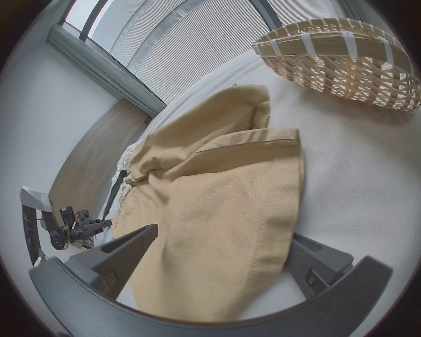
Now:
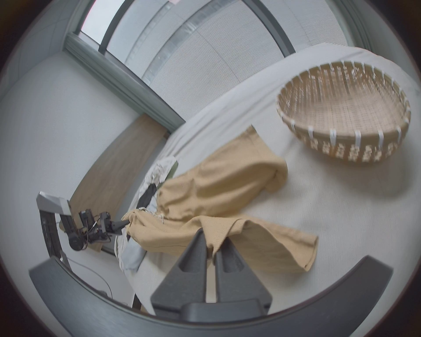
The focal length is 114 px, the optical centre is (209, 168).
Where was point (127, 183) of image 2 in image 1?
[104, 174]
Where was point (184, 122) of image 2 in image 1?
[166, 106]
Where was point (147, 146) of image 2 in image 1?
[126, 132]
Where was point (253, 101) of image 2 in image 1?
[236, 70]
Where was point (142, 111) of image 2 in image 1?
[122, 97]
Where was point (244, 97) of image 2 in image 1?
[227, 69]
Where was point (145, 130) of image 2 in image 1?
[124, 116]
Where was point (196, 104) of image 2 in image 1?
[179, 87]
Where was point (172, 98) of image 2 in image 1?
[153, 80]
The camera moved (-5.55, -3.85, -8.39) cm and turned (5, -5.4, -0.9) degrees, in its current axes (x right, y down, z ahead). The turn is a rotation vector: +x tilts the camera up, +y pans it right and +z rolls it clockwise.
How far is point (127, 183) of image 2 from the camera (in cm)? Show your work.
In image 1: (104, 174)
Lens distortion: too large to triangulate
Depth ≈ 89.1 cm
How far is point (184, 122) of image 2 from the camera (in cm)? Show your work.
In image 1: (166, 106)
Lens distortion: too large to triangulate
Depth ≈ 134.6 cm
